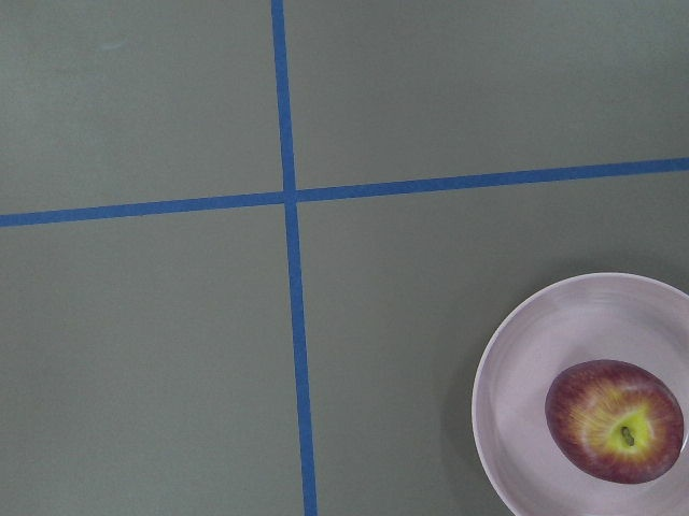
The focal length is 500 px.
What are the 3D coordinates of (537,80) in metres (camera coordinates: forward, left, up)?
(0.402, -0.155, 0.145)

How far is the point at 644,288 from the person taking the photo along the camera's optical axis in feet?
1.184

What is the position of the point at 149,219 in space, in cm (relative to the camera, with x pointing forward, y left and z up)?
(41.1, 16.0, 3.3)

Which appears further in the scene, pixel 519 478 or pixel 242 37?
pixel 242 37

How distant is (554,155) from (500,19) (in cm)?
12.1

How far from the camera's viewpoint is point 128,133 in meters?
0.417

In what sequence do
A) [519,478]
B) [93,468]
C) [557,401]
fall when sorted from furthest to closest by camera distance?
[93,468]
[519,478]
[557,401]

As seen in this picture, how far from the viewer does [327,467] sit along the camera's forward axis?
1.270ft

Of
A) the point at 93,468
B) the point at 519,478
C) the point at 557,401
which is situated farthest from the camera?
the point at 93,468

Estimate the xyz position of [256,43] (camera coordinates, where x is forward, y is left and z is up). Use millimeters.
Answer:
(417, 73, 181)

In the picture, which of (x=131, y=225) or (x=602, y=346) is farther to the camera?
(x=131, y=225)

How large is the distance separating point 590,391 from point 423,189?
0.188m

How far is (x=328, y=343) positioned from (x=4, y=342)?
0.267 meters

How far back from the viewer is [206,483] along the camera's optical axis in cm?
39.1

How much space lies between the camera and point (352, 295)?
0.397m

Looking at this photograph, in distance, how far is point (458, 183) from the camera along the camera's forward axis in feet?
1.309

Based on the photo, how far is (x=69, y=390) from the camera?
1.322 feet

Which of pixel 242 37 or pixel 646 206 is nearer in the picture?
pixel 646 206

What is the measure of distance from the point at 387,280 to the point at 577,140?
0.187 m

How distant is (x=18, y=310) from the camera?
41.1 cm

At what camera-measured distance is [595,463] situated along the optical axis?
31.3cm

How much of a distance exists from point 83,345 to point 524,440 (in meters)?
0.355

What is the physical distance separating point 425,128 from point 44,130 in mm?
320
